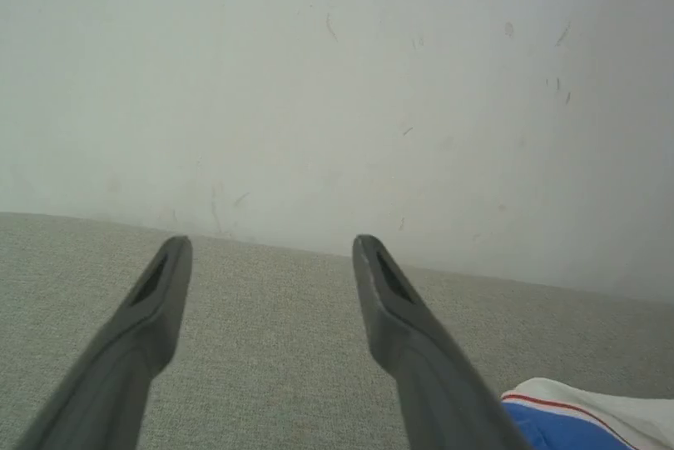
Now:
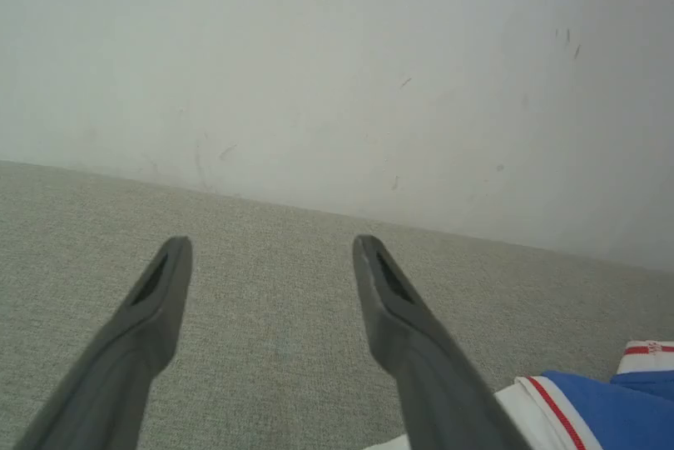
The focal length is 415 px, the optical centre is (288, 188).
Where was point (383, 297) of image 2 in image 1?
on the gripper
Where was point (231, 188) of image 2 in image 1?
[246, 233]
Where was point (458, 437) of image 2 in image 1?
on the gripper
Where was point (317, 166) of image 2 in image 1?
[327, 210]
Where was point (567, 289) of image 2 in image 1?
[571, 327]
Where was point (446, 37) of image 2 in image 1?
[443, 88]
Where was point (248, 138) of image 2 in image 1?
[261, 186]
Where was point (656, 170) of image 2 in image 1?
[655, 205]
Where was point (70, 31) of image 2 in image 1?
[96, 92]
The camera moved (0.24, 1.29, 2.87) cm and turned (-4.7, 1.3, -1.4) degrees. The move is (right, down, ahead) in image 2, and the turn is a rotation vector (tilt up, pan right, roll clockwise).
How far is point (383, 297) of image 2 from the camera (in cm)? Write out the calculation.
Same point in image 1: it moves with the camera, so can't triangulate
Estimated depth ≈ 8.3 cm
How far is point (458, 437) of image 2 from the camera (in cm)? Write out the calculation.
Same point in image 1: it moves with the camera, so can't triangulate
Estimated depth ≈ 5.8 cm
